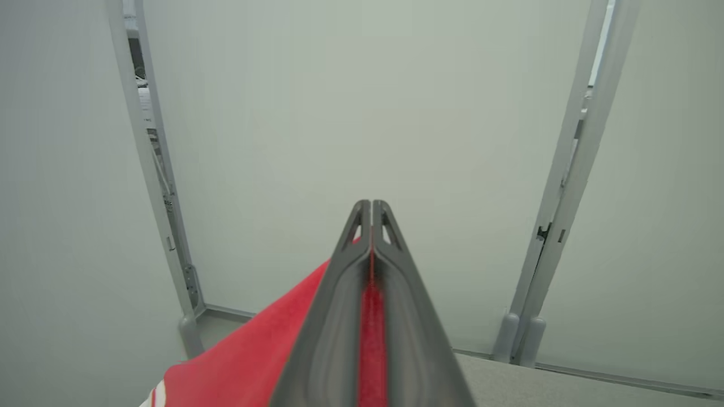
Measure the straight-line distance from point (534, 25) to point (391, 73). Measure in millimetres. About 275mm.
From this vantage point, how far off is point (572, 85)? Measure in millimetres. About 515mm.
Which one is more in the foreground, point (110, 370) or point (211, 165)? Point (110, 370).
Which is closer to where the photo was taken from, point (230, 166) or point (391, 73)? Point (391, 73).
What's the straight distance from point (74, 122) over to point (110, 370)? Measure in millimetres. About 465mm.
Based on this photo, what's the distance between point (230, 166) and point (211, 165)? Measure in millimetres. About 58mm.
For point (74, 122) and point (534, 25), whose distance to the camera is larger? Point (534, 25).
